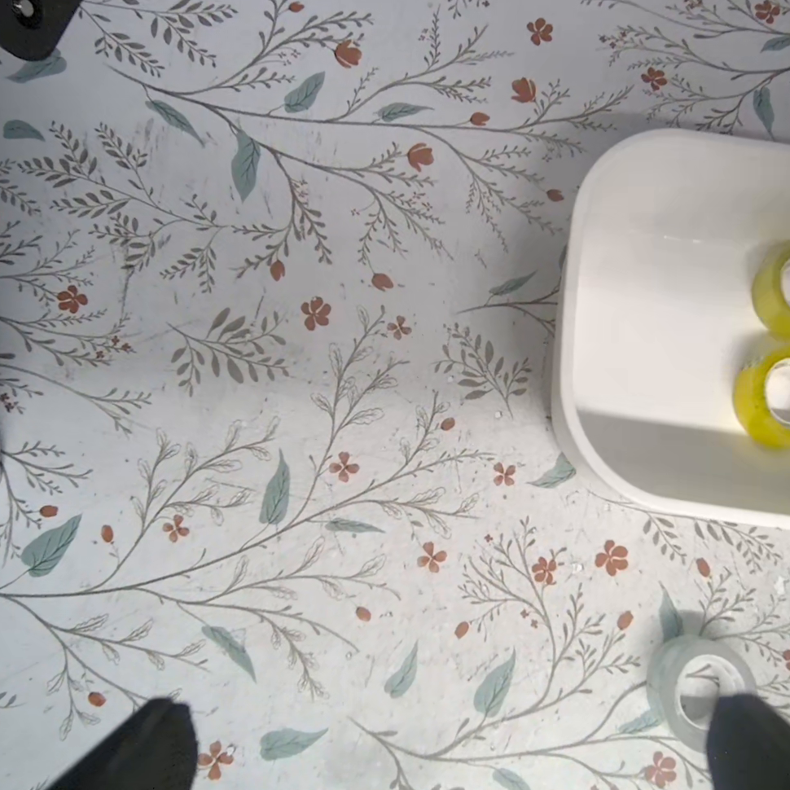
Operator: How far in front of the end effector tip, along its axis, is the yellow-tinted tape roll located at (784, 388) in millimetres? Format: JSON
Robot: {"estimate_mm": 214}
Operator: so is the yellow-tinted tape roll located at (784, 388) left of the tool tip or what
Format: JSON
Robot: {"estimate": false}
